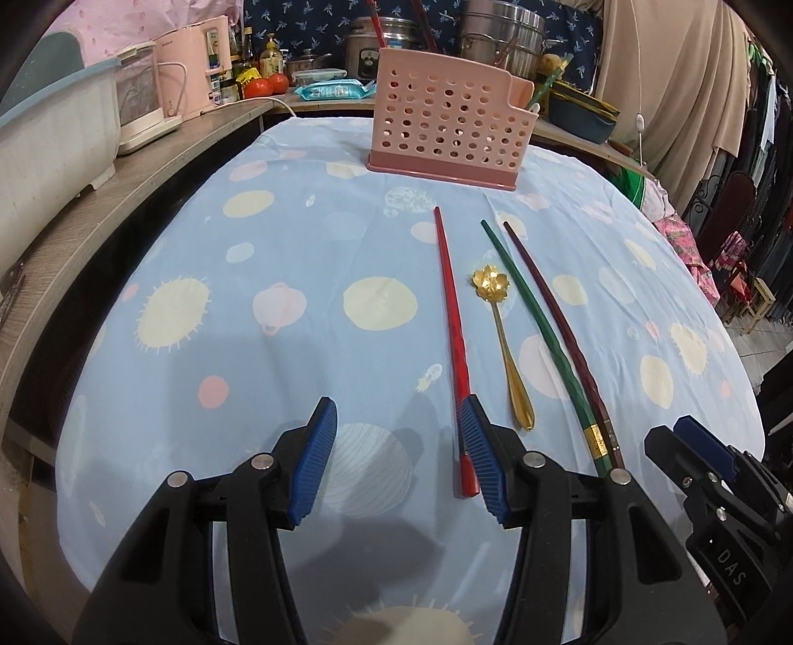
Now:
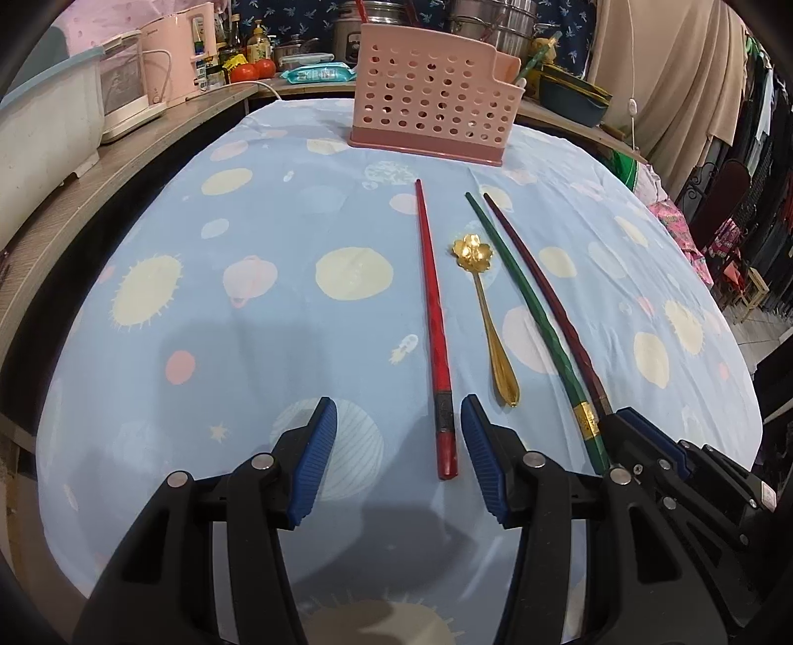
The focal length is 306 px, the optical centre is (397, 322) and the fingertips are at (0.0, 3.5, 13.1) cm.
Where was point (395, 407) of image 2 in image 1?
[421, 433]
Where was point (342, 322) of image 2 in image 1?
[371, 351]
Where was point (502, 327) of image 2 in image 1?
[518, 355]
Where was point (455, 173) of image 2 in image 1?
[472, 200]
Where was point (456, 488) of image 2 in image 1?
[477, 507]
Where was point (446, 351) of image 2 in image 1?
[468, 380]
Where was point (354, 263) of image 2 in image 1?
[380, 293]
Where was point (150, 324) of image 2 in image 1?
[179, 348]
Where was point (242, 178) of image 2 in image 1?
[264, 201]
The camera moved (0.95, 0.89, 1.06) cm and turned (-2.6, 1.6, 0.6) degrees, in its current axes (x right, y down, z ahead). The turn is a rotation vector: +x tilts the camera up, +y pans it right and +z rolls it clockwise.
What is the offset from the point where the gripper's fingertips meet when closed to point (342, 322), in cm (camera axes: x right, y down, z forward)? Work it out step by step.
In image 1: (371, 351)
Lens distortion: small
With the camera's turn undone = (371, 351) rotated by (2.6, -1.6, -0.6) degrees = (363, 337)
Parallax in x = 363 - 342 = 21 px
Pixels from centre = 363 - 397 = -34 px
Depth = (focal length * move right - pixels from centre * move ahead) / parallax = (306 * 0.95 - (-34) * 1.06) / 21 = (290.7 - (-36.04)) / 21 = 326.74 / 21 = 15.6 cm
Right of the camera = (x - centre x) * depth / focal length = (342 - 397) * 15.6 / 306 = -2.8 cm
Down from the camera = (y - centre y) * depth / focal length = (322 - 322) * 15.6 / 306 = 0.0 cm
From the fingertips = (right, down, depth) - fingertips = (-2.8, 0.0, 15.6) - (0.0, 3.5, 13.1) = (-2.8, -3.5, 2.5) cm
Is that point where the fingertips would close? no
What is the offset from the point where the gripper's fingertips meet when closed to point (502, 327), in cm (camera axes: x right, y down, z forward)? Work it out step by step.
In image 1: (518, 355)
Lens distortion: too large to triangulate
Depth by eye: about 16.8 cm
Right of the camera: about 6.0 cm
Down from the camera: about 0.3 cm
From the fingertips = (right, down, depth) - fingertips = (6.0, 0.3, 16.8) - (0.0, 3.5, 13.1) = (6.0, -3.2, 3.7) cm
Is that point where the fingertips would close? no
